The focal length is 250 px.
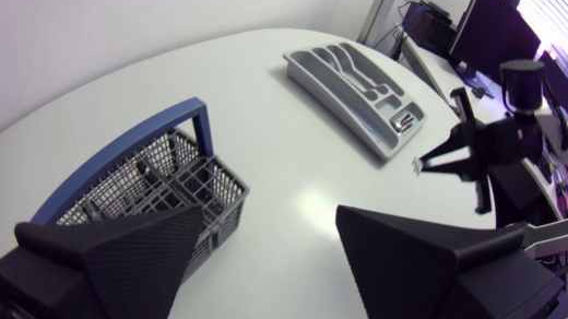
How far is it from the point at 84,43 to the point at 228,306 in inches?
24.58

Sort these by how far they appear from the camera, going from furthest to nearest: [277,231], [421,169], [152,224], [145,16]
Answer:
1. [145,16]
2. [277,231]
3. [421,169]
4. [152,224]

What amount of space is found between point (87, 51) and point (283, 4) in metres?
0.660

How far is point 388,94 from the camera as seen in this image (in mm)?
611

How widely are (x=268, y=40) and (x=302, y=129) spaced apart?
0.379 m

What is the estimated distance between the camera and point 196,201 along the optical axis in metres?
0.257

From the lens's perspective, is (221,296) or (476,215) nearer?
(221,296)

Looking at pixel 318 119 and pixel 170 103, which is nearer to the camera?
pixel 170 103

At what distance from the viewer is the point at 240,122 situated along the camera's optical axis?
19.35 inches

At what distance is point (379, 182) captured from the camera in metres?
0.484

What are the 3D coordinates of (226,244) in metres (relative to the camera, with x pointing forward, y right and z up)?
(0.348, -0.084, -0.127)

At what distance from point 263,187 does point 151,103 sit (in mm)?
305

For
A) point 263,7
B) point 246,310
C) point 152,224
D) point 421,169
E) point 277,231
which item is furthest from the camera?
point 263,7

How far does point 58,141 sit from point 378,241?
57.1 centimetres

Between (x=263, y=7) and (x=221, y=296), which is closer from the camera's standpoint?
(x=221, y=296)

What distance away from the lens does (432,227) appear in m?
0.062

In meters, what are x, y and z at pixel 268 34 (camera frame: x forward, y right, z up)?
(0.749, -0.049, 0.416)

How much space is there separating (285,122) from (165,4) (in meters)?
0.437

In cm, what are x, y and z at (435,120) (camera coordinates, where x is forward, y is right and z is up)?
(69.2, 49.4, 12.0)

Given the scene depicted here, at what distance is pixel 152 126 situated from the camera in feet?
0.594

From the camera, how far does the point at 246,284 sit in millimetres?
320

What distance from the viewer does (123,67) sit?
0.530m

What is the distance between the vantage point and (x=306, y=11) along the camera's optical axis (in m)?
0.866
